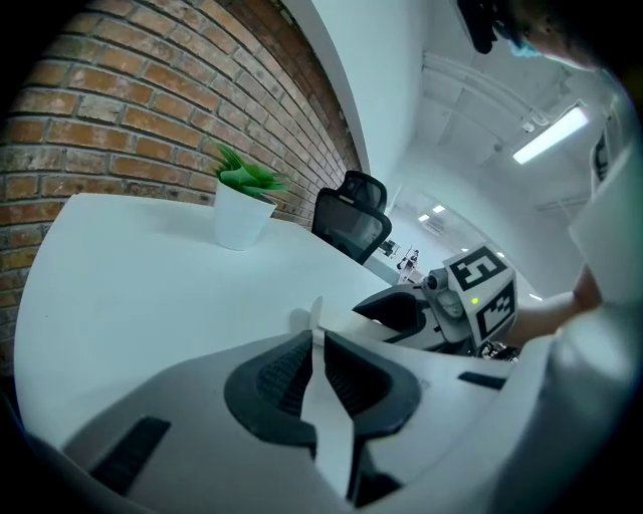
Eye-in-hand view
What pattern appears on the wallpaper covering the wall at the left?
None; that wall is brick, not wallpapered.
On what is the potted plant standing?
On a white table
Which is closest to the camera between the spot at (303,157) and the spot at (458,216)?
The spot at (303,157) sits closer.
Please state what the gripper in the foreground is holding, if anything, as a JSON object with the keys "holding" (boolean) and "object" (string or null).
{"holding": true, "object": "thin white strip-like object"}
